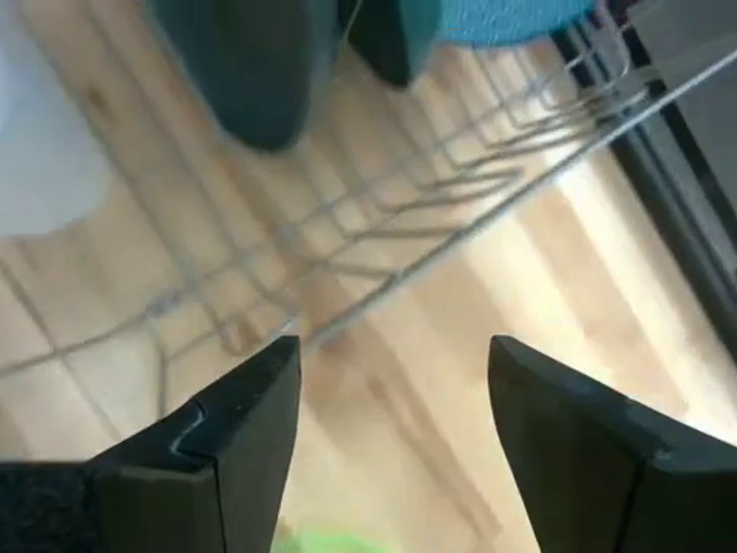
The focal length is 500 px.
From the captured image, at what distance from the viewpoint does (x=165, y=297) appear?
0.260 m

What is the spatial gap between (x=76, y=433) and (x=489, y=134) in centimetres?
28.3

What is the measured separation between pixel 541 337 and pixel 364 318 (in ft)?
0.380

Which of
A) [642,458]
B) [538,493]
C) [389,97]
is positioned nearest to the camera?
[642,458]

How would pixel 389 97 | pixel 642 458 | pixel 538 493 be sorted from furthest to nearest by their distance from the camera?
pixel 389 97, pixel 538 493, pixel 642 458

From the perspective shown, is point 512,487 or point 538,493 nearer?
point 538,493

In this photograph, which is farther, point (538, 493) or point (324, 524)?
point (324, 524)

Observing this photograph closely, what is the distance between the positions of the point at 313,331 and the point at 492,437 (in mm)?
126

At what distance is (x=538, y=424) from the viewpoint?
8.4cm

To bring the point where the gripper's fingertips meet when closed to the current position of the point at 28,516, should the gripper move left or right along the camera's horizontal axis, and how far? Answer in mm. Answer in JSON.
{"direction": "left", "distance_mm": 34}

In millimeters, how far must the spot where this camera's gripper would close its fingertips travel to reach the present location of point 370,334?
179

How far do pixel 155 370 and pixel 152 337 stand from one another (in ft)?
0.057

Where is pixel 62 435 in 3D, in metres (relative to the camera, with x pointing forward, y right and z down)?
(0.241, -0.149, 0.078)

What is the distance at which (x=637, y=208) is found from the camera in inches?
13.59

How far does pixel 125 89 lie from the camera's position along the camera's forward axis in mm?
263

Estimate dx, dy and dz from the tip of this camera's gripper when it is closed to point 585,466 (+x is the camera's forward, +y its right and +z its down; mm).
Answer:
(-39, 21, 9)

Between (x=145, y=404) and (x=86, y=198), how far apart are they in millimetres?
110

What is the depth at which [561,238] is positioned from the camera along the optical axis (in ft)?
1.072

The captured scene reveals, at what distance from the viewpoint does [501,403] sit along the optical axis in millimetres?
100

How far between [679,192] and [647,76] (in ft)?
0.277

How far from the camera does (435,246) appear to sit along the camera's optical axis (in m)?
0.299

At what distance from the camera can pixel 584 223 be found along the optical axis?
1.091 ft

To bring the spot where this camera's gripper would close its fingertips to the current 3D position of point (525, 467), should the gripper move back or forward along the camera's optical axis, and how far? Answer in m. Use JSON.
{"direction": "back", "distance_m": 0.020}

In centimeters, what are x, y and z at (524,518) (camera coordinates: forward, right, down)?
(30.2, 9.5, 14.7)

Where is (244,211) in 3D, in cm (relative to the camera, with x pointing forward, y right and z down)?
(27.4, -6.8, -3.6)

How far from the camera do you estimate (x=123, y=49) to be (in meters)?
0.265
